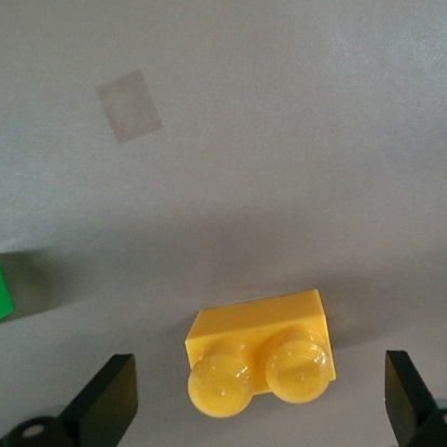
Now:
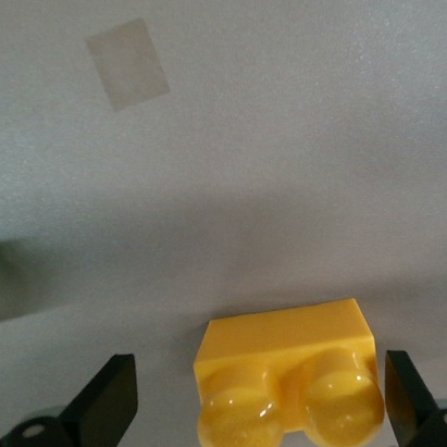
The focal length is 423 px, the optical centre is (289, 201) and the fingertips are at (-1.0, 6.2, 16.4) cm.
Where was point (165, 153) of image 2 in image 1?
[160, 176]
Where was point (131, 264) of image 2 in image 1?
[135, 266]
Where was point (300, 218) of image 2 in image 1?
[270, 225]
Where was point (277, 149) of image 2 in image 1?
[250, 170]
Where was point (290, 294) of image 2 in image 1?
[264, 286]
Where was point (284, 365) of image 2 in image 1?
[256, 339]
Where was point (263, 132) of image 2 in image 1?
[238, 157]
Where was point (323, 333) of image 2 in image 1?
[287, 315]
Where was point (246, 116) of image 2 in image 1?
[224, 145]
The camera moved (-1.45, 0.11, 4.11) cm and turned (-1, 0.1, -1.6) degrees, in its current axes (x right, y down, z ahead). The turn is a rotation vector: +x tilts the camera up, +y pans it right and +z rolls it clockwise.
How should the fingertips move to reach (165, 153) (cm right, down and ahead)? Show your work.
Match in image 1: (160, 176)
Lens distortion: small
With the camera's turn undone = (160, 176) rotated by (1, -0.1, 1.6) degrees = (160, 165)
Disparity in y = 165 − 153 = 12 px
Pixels from centre = 165 − 201 = -36 px
Depth = (focal length × move down − pixels from centre × move ahead) / disparity = (423 × 0.11 − (-36) × 4.11) / 12 = (46.53 − (-147.96)) / 12 = 194.49 / 12 = 16.2 cm
Right of the camera = (x − centre x) × depth / focal length = (165 − 289) × 16.2 / 423 = -4.7 cm
Down from the camera = (y − centre y) × depth / focal length = (153 − 201) × 16.2 / 423 = -1.8 cm
Offset = (right, down, depth) − fingertips = (-4.7, -1.8, 16.2) − (-1.0, 6.2, 16.4) = (-3.7, -8.0, -0.2) cm
Between the fingers? no
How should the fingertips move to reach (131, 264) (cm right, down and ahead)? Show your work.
Match in image 1: (135, 266)
Lens distortion: small
With the camera's turn undone = (135, 266) rotated by (1, -0.1, 1.6) degrees = (133, 254)
Disparity in y = 254 − 264 = -10 px
Pixels from centre = 254 − 201 = 53 px
Depth = (focal length × move down − pixels from centre × move ahead) / disparity = (423 × 0.11 − 53 × 4.11) / (-10) = (46.53 − 217.83) / (-10) = -171.3 / (-10) = 17.1 cm
Right of the camera = (x − centre x) × depth / focal length = (131 − 289) × 17.1 / 423 = -6.4 cm
Down from the camera = (y − centre y) × depth / focal length = (264 − 201) × 17.1 / 423 = 2.5 cm
Offset = (right, down, depth) − fingertips = (-6.4, 2.5, 17.1) − (-1.0, 6.2, 16.4) = (-5.4, -3.7, 0.7) cm
Between the fingers? no
